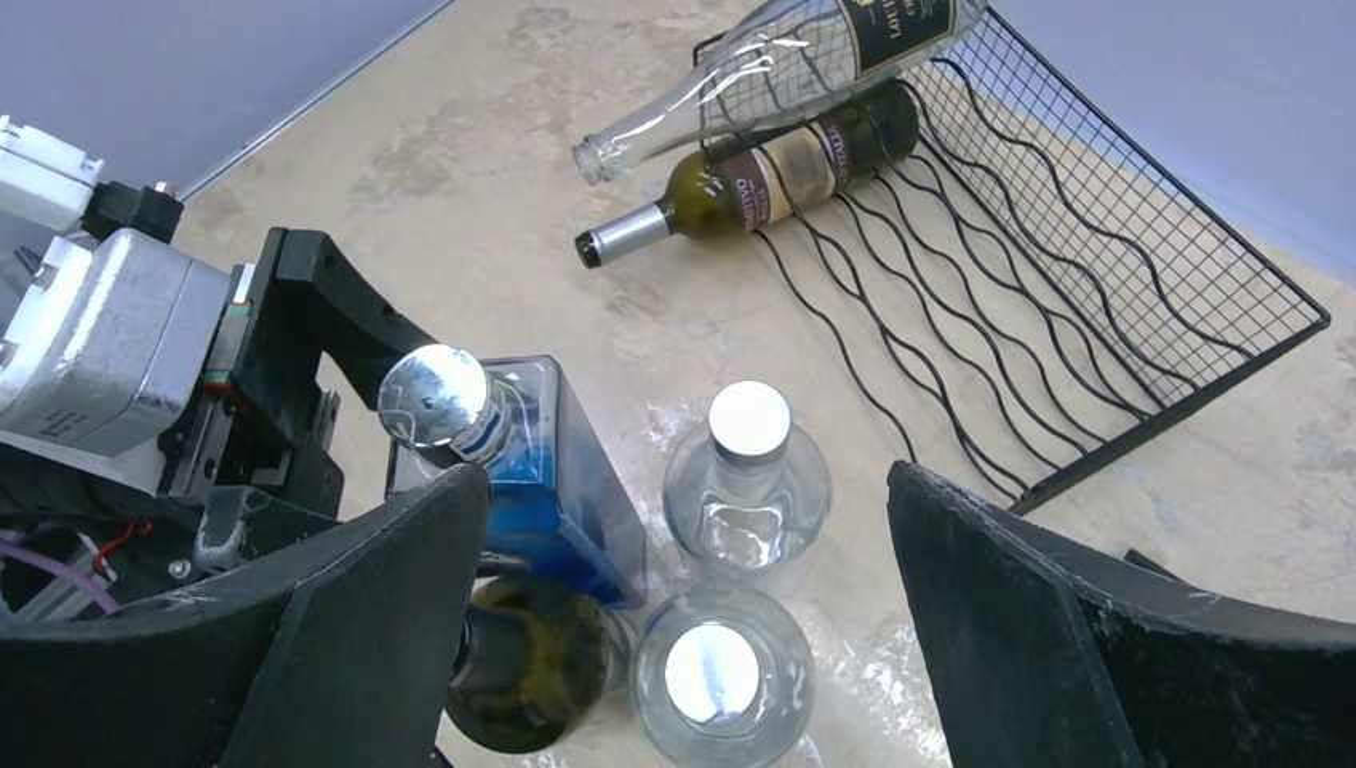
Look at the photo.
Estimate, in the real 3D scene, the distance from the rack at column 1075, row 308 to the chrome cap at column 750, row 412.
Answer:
15.6 in
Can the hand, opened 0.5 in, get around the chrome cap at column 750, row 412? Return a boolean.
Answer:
False
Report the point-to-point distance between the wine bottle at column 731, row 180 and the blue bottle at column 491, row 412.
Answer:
14.3 in
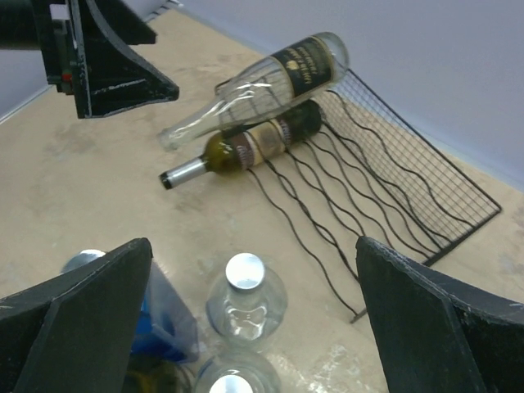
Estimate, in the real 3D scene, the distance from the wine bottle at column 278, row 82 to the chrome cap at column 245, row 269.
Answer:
11.8 in
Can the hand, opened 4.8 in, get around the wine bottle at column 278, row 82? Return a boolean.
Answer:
True
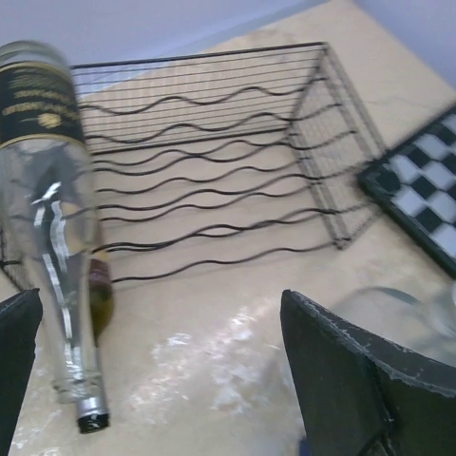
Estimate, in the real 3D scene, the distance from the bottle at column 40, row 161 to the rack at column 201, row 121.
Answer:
12.5 in
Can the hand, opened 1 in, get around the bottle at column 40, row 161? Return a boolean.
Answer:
False
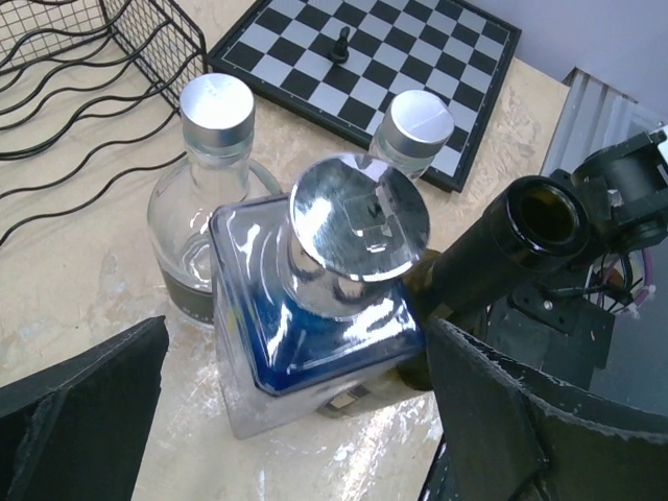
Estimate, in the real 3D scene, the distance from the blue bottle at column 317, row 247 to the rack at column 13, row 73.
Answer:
20.3 in
